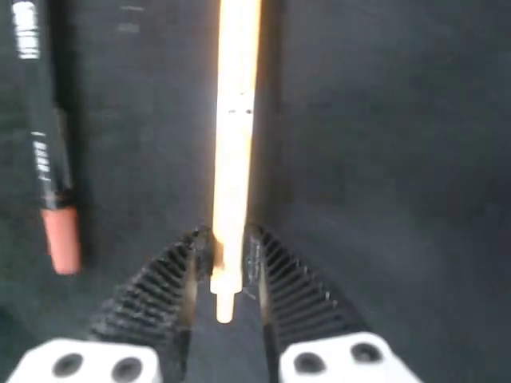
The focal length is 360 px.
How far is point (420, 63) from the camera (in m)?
0.121
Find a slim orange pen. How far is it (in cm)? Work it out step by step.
Pixel: (235, 119)
Edge pixels: (215, 160), (250, 162)
Span in the image = √((250 − 215)² + (162 − 160)²) = 35 px
Actual span ≈ 1.1 cm
Distance = focal length × actual span ÷ span in the image = 360 × 1.1 ÷ 35 = 11.3 cm
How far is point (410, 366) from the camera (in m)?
0.160
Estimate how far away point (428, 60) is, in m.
0.121
